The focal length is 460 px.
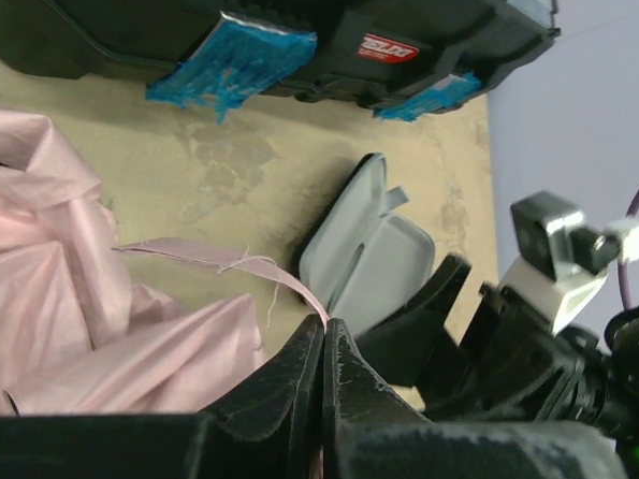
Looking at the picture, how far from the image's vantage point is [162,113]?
352 millimetres

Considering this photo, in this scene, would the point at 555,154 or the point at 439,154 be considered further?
the point at 555,154

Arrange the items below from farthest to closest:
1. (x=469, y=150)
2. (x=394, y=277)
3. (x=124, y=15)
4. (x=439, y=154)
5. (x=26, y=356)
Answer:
1. (x=469, y=150)
2. (x=439, y=154)
3. (x=394, y=277)
4. (x=26, y=356)
5. (x=124, y=15)

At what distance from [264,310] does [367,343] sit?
0.133 meters

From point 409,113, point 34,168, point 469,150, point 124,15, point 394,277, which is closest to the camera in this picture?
point 124,15

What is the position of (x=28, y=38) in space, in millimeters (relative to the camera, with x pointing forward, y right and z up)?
(248, -149, 104)

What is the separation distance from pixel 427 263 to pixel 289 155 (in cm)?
20.3

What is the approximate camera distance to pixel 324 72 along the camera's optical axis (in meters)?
0.301

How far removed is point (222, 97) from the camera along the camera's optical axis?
28.4cm

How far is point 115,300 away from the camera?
0.264 m

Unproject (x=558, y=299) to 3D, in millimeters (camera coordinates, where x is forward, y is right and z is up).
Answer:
(236, 127, -32)

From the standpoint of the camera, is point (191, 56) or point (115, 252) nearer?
point (191, 56)

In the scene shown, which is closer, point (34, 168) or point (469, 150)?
point (34, 168)

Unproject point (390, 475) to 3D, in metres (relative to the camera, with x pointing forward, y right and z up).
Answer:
(0.030, 0.005, -0.016)

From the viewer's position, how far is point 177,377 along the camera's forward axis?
9.82 inches

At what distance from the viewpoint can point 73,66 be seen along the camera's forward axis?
0.913 feet

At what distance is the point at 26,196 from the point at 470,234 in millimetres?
594

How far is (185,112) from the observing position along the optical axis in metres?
0.366

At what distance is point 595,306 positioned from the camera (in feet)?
2.317

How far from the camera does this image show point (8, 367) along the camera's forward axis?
9.70 inches

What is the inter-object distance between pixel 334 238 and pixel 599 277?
0.258 m

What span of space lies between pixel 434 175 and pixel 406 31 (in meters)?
0.345

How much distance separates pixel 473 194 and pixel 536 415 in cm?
54.6
